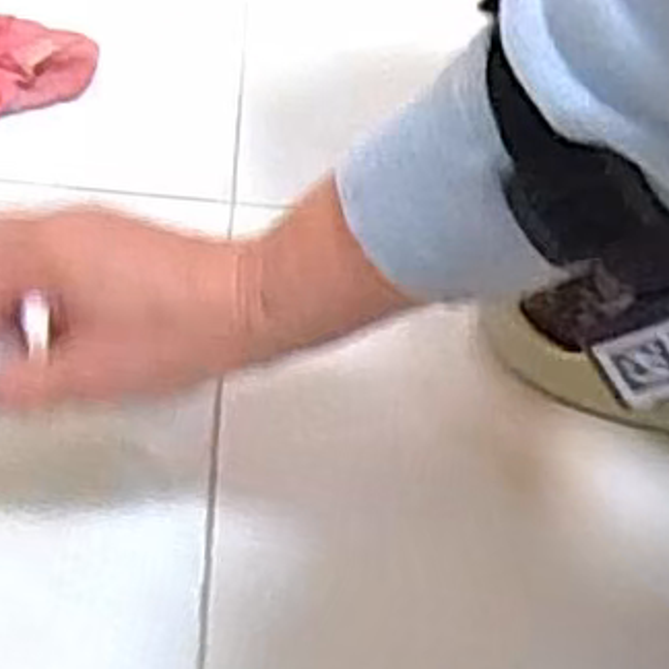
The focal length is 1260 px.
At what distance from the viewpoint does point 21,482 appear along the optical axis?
493 mm

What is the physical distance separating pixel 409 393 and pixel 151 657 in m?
0.158

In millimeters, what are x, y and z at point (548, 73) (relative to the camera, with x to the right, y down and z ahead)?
(51, -64, 313)

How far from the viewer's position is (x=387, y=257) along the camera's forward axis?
0.368 meters

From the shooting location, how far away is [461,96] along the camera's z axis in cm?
34.4

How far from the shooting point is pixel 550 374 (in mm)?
556

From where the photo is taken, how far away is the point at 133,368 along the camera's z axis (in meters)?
0.405

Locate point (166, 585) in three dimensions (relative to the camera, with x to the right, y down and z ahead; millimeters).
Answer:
(-66, 98, 492)

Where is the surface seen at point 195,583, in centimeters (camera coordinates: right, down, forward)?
(-5.5, 9.8, 49.5)

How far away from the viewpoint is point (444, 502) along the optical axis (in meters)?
0.537

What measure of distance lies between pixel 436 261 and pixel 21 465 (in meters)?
0.213

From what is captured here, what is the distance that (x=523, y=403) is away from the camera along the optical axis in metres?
0.558

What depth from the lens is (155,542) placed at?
499mm

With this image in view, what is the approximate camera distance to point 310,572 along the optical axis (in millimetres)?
510
